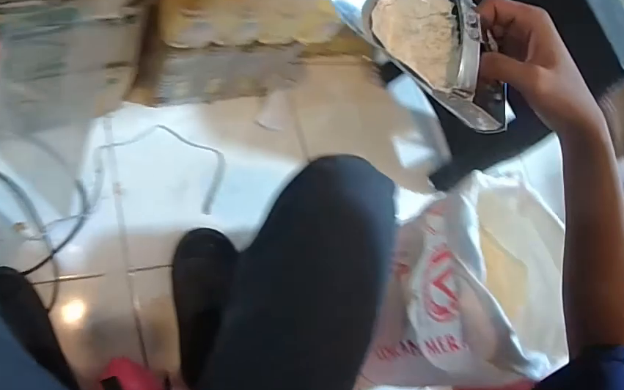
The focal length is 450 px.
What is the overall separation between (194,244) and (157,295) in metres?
0.11

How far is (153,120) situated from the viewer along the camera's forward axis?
0.80 m

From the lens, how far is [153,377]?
581 mm

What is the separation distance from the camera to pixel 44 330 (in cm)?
61.6

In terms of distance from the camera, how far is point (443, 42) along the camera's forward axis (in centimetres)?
31.5

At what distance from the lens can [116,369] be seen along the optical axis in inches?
24.21

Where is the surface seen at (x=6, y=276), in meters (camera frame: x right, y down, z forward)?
(-0.488, 0.147, 0.603)

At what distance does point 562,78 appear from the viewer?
11.33 inches

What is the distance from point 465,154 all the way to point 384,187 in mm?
721

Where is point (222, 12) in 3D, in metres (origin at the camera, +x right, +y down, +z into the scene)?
(-0.114, -0.244, 0.559)

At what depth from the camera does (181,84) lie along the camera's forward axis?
2.530 feet

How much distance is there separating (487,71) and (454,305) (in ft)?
1.03

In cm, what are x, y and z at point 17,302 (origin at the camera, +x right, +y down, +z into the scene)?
(-46.6, 18.8, 60.4)

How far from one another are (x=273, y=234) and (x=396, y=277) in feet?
0.87

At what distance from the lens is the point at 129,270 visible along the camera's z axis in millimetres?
713

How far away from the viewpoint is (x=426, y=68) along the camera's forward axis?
31.5cm
